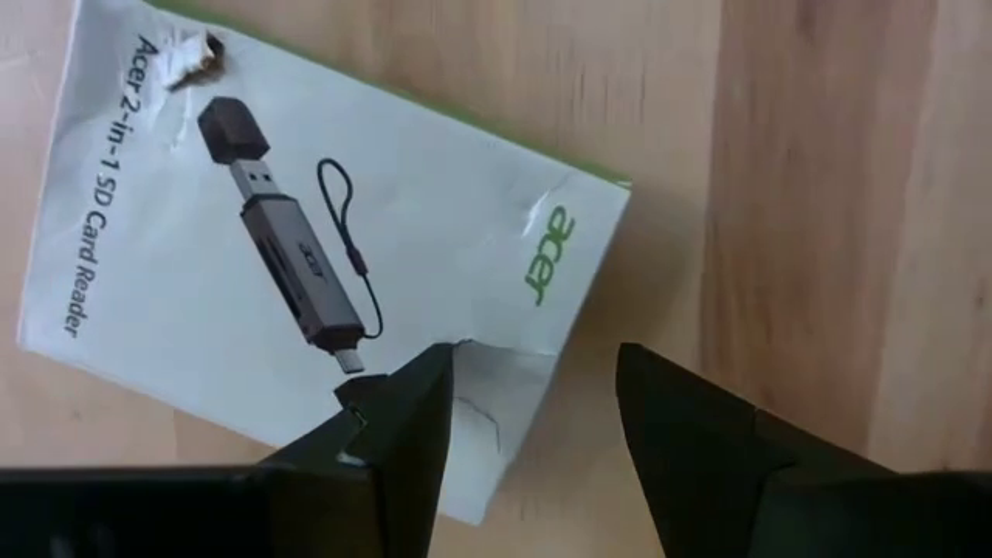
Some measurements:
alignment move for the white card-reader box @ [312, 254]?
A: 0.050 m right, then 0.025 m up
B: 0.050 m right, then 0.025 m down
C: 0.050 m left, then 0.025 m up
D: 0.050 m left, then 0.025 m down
C: 0.050 m left, then 0.025 m up
